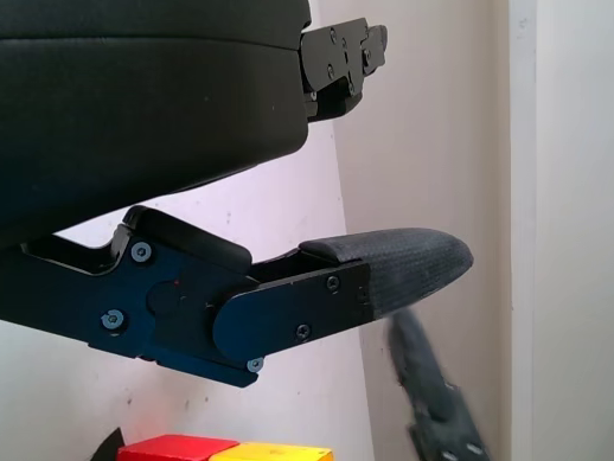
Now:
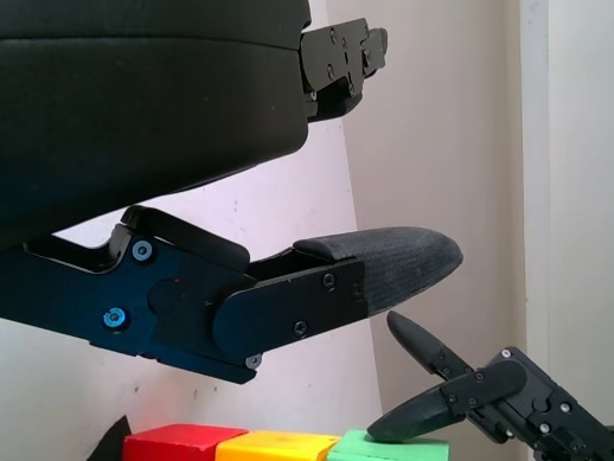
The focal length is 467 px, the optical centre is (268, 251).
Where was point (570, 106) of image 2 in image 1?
[557, 119]
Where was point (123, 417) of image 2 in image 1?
[117, 430]
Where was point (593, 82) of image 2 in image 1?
[578, 96]
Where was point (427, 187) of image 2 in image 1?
[416, 196]
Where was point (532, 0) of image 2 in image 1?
[521, 16]
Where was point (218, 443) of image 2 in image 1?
[211, 456]
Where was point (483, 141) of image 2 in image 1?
[471, 152]
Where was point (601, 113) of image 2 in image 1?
[586, 126]
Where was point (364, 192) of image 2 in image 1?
[355, 200]
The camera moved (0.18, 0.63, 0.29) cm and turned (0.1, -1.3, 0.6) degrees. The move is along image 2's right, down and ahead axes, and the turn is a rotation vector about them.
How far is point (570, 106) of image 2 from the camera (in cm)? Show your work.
Match in image 1: (557, 119)
Lens distortion: small
With the camera's turn undone = (557, 119) rotated by (-0.1, 1.3, -0.6) degrees = (570, 115)
Disparity in y = 115 - 106 = 9 px, too small to triangulate
Depth by eye ≈ 35.9 cm
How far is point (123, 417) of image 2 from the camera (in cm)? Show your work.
Match in image 1: (117, 430)
Lens distortion: small
With the camera's turn undone = (117, 430) rotated by (-0.1, 1.3, -0.6) degrees = (130, 431)
Disparity in y = 431 - 417 = 14 px
Pixels from centre = 431 - 251 = 180 px
Depth = (focal length * move down - pixels from centre * move ahead) / disparity = (467 * 0.63 - 180 * 0.29) / 14 = (294.21 - 52.2) / 14 = 242.01 / 14 = 17.3 cm
